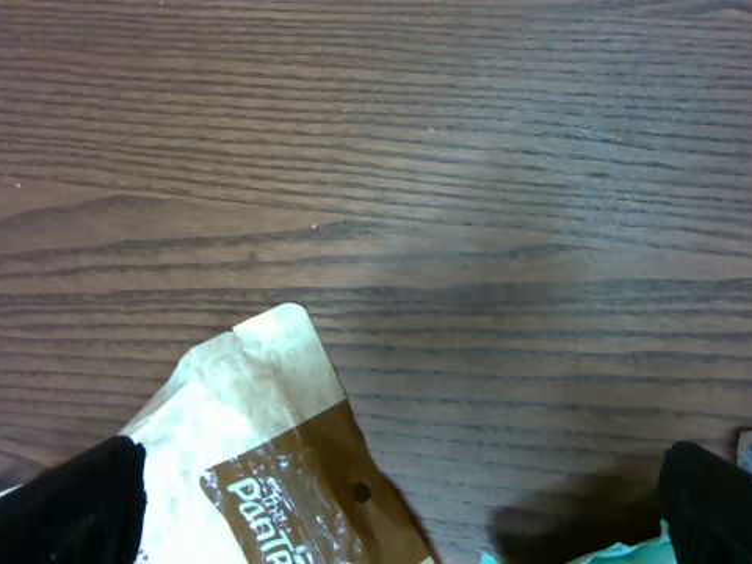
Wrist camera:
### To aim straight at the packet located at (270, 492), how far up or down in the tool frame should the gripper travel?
Down by 3.0 inches.

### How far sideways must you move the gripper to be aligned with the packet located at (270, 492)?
Left by 2.1 inches.

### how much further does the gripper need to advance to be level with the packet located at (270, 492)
Approx. 2.5 inches.

